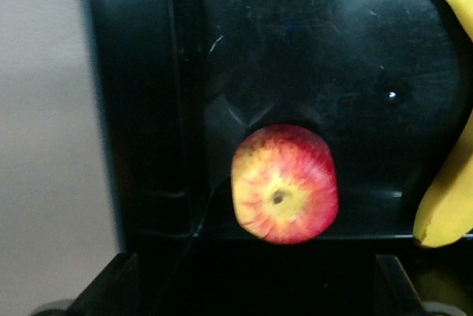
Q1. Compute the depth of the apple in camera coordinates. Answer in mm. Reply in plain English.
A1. Seen from the camera, the apple lies at a depth of 229 mm.

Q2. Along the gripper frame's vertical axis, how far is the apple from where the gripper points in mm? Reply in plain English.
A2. In the gripper frame, the vertical correction needed to align with the apple is 22 mm up.

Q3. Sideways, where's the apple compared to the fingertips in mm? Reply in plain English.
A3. The off-center distance of the apple from the gripper centerline is 12 mm right.

